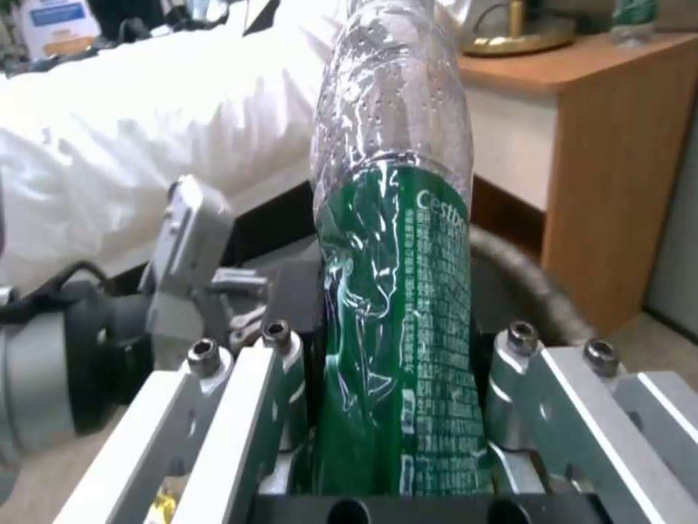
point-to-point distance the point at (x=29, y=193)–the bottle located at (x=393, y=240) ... 851 millimetres
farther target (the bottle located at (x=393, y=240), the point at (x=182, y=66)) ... The point at (x=182, y=66)
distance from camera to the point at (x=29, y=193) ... 667 millimetres
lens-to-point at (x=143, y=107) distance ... 667 millimetres
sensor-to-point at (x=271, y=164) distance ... 741 millimetres
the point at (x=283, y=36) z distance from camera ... 694 millimetres
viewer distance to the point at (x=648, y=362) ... 689 millimetres
